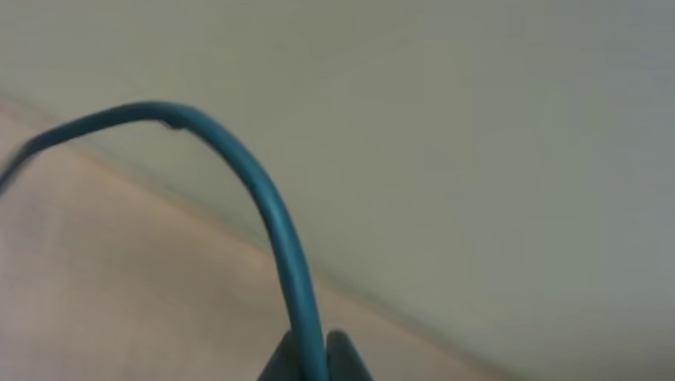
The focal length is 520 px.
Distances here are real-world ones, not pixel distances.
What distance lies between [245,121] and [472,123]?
216 millimetres

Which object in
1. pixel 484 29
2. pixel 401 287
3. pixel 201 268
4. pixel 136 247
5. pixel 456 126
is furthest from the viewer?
pixel 401 287

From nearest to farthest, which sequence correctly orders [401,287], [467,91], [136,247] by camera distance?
[467,91] → [136,247] → [401,287]

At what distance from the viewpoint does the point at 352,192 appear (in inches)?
22.29

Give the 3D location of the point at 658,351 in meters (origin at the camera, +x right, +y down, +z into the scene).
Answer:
(0.463, 0.232, 0.761)

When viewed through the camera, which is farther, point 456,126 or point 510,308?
point 510,308

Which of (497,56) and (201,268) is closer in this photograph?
(497,56)

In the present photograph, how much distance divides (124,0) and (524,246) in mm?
491

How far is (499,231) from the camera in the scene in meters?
0.594

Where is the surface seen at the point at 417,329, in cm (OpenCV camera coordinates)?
(11.4, 19.6, 74.4)

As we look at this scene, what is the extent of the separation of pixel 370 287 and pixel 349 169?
0.226 metres

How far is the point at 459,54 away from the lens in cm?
42.8

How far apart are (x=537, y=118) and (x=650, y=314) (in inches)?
15.36

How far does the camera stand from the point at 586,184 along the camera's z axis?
0.525m

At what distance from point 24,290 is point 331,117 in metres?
0.312

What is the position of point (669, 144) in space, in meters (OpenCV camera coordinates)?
(0.304, -0.043, 0.477)

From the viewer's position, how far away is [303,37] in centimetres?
42.9

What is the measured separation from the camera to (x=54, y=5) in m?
0.425

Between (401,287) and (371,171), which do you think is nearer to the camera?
(371,171)

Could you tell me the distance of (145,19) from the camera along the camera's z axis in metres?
0.429

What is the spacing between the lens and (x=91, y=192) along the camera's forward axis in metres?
0.522

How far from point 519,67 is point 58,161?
449mm

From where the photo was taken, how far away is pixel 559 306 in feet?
2.285
